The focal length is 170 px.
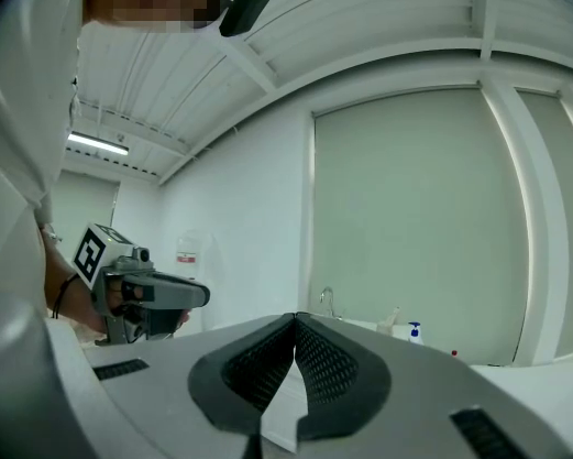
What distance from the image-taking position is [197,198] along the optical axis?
84.94 inches

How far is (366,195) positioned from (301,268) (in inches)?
27.37

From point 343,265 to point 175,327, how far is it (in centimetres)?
108.1

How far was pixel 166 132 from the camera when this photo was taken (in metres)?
1.987

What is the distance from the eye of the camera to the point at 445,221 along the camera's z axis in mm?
768

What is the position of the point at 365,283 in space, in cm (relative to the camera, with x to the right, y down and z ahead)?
(52.5, 36.4, 100.6)

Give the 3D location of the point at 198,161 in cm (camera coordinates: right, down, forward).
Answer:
(-140.7, -107.2, 236.5)

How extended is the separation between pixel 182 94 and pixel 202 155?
1001 millimetres

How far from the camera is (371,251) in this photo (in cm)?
101.5

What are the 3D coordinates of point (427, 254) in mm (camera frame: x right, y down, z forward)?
(864, 161, 817)

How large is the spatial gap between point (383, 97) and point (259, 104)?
1181 mm

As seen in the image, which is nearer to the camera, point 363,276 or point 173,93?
point 363,276

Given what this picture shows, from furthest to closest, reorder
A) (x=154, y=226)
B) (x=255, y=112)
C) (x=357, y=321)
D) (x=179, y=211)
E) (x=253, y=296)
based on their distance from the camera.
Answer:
(x=154, y=226) → (x=179, y=211) → (x=255, y=112) → (x=253, y=296) → (x=357, y=321)

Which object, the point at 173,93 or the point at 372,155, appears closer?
the point at 372,155

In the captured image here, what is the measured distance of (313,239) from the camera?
126.3 cm

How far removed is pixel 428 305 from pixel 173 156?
12.841ft

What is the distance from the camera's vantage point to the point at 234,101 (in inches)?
62.50

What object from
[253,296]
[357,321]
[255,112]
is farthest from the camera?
[255,112]

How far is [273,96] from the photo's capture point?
1335mm

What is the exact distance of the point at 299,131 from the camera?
4.220 ft

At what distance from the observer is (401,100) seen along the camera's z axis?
37.98 inches

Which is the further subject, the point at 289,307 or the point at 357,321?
the point at 289,307

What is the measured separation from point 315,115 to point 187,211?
214.7cm
